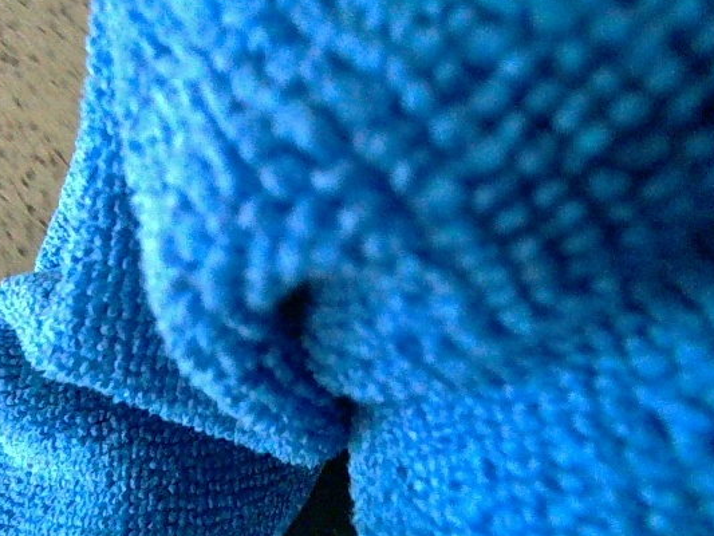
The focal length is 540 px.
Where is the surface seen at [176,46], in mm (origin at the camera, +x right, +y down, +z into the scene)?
(-17, -21, 49)

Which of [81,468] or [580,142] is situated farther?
[81,468]

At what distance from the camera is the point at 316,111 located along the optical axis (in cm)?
4.6

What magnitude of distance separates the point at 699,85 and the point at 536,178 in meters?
0.015

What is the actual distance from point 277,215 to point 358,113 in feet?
0.038

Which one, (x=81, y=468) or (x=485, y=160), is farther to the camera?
(x=81, y=468)

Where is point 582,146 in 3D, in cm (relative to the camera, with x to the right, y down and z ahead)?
(2.0, -1.1, 4.7)

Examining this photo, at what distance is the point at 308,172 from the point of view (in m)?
0.047

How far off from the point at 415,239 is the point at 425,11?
0.064 feet

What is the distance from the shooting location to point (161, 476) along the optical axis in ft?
0.255

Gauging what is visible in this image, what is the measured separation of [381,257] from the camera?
5.0cm

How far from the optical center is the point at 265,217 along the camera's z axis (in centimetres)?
4.9

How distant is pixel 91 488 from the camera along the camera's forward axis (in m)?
0.076

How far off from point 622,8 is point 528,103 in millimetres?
10

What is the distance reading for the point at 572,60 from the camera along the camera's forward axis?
1.74 inches

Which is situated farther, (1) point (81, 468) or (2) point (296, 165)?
(1) point (81, 468)

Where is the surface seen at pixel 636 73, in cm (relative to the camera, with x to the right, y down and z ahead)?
(2.3, -1.6, 4.5)

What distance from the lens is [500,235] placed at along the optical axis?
0.162ft

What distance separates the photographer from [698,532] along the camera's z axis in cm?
4.7
